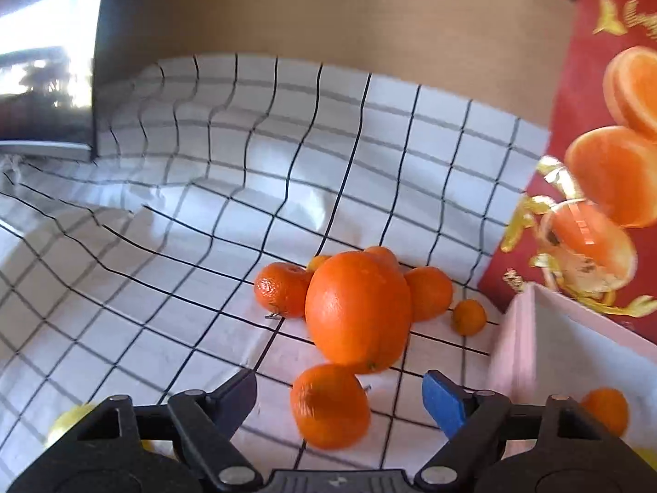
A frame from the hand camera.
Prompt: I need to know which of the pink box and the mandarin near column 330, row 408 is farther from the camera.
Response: The pink box.

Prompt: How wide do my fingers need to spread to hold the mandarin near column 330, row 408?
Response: About 3.9 centimetres.

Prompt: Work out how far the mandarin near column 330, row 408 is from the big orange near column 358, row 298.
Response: About 6.5 centimetres.

